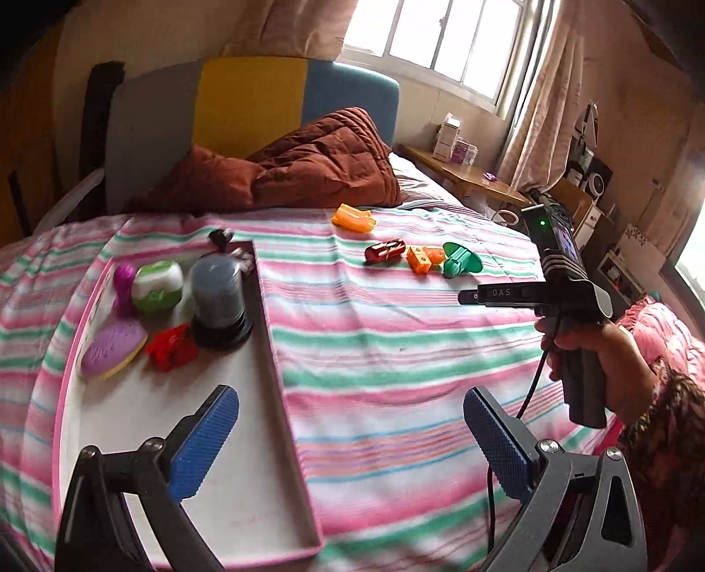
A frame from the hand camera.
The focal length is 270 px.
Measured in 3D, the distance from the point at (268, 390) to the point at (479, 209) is 116.0 centimeters.
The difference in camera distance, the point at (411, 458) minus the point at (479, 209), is -85.3 centimeters.
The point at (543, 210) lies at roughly 19.6 centimeters from the camera.
